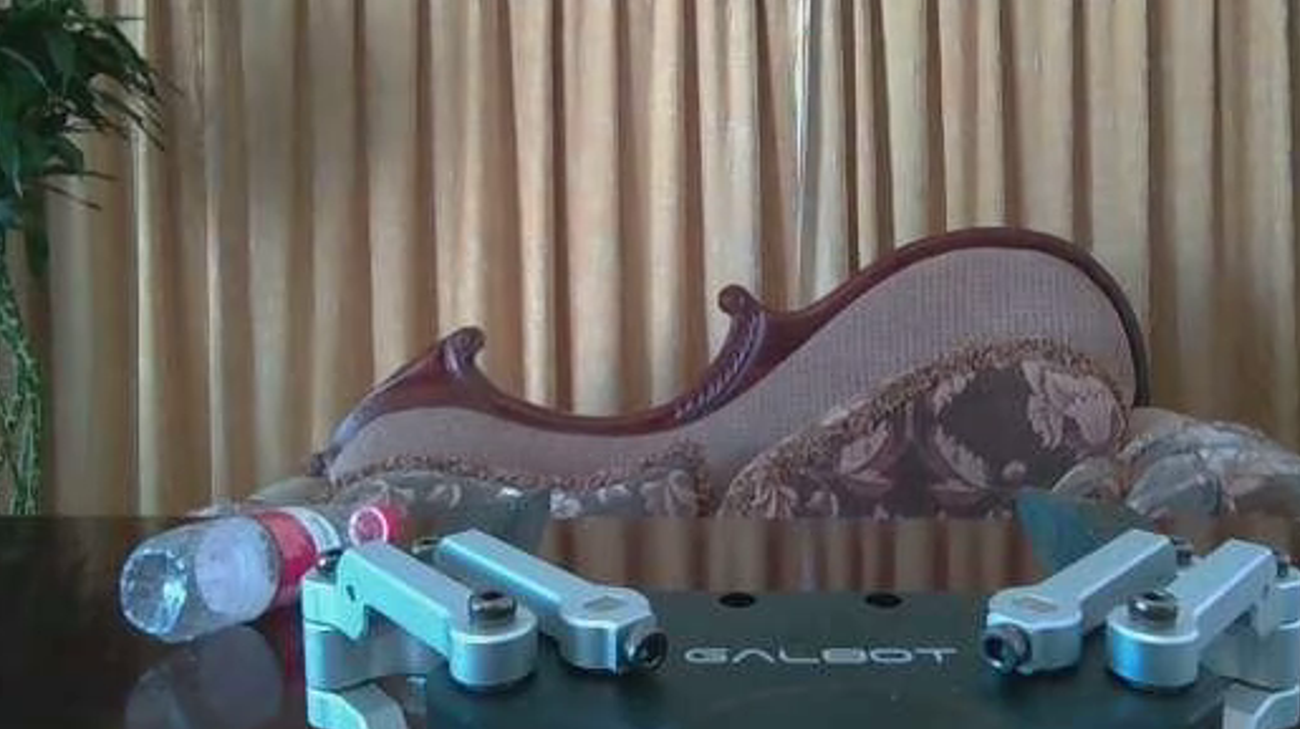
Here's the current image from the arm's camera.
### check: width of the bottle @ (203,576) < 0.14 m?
yes

